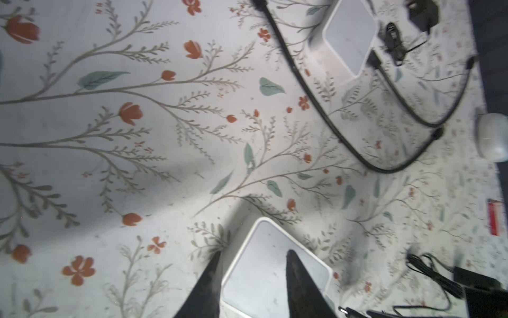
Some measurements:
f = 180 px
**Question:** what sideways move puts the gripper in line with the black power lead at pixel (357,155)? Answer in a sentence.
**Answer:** For the fingers to line up with the black power lead at pixel (357,155), the hand should shift 0.14 metres right.

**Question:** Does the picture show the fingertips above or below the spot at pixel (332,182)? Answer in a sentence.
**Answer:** In the picture, the fingertips are below the spot at pixel (332,182).

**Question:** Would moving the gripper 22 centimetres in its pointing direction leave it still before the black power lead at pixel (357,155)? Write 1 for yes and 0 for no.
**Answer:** 0

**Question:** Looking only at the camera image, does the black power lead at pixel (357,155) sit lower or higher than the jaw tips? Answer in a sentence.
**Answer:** In the camera image, the black power lead at pixel (357,155) appears higher than the jaw tips.

